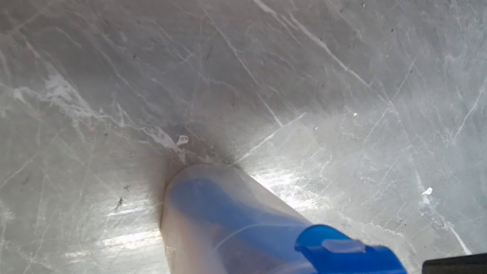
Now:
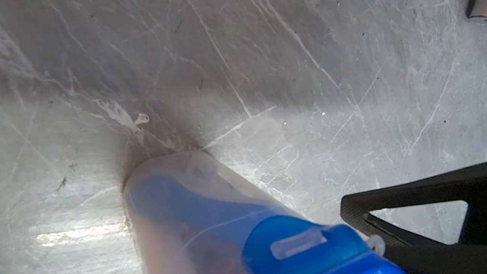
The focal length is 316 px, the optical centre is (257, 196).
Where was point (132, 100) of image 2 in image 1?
[172, 124]
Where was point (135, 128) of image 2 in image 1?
[177, 149]
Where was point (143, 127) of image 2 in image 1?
[184, 147]
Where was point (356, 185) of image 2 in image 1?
[394, 181]
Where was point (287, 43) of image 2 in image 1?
[313, 52]
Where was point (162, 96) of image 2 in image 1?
[199, 117]
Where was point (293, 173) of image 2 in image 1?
[327, 175]
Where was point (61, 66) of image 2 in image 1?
[112, 103]
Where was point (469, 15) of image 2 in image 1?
out of view
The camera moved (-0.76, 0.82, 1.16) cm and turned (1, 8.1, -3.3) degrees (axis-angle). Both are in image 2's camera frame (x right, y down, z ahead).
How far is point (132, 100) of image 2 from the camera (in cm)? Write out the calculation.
Same point in image 1: (172, 124)
Lens distortion: small, but non-square pixels can throw off triangulation
Estimated depth ≈ 17.6 cm
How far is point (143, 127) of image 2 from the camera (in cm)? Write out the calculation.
Same point in image 1: (184, 147)
Lens distortion: small
With the camera's turn undone = (184, 147) rotated by (-1, -8.1, 3.3) degrees = (138, 145)
Parallax in y = 145 − 127 = 18 px
Pixels from centre = 145 − 196 = -51 px
Depth = (focal length × move down − pixels from centre × move ahead) / parallax = (316 × 0.82 − (-51) × 1.16) / 18 = (259.12 − (-59.16)) / 18 = 318.28 / 18 = 17.7 cm
